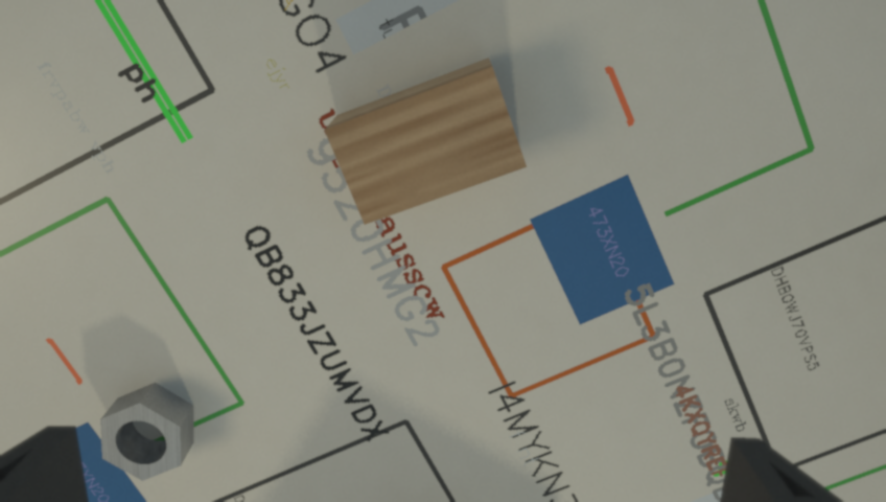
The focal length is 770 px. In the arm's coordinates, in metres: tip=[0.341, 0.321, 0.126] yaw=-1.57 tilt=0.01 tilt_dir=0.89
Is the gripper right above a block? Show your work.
Block: at (425, 141)
Where the gripper would land: (436, 159)
Gap right in the image ~ -0.003 m
Gap up in the image ~ 0.006 m
Image right, in the arm's axes = (cos(yaw), sin(yaw)) = (cos(-1.57), sin(-1.57)) = (0.001, -1.000)
Image up, in the arm's axes = (-sin(yaw), cos(yaw)) = (1.000, 0.001)
Move = gap right * image right + gap up * image up = -0.003 * (0.001, -1.000) + 0.006 * (1.000, 0.001) = (0.006, 0.003) m
Goal = tip + move = (0.341, 0.321) + (0.006, 0.003) = (0.347, 0.324) m
Distance to move = sqrt(0.006**2 + 0.003**2) = 0.007 m
Lined up (within 0.02 m)? 0.007 < 0.02, so yes
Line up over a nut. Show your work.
Nut: at (143, 449)
Where the gripper would land: (436, 159)
Gap right in the image ~ -0.121 m
Gap up in the image ~ -0.132 m
Image right, in the arm's axes = (cos(yaw), sin(yaw)) = (cos(-1.57), sin(-1.57)) = (0.001, -1.000)
Image up, in the arm's axes = (-sin(yaw), cos(yaw)) = (1.000, 0.001)
Move = gap right * image right + gap up * image up = -0.121 * (0.001, -1.000) + (-0.132) * (1.000, 0.001) = (-0.132, 0.121) m
Goal = tip + move = (0.341, 0.321) + (-0.132, 0.121) = (0.209, 0.442) m
Distance to move = sqrt((-0.132)**2 + 0.121**2) = 0.179 m
Lined up before moving (within 0.02 m)? 0.179 >= 0.02, so no
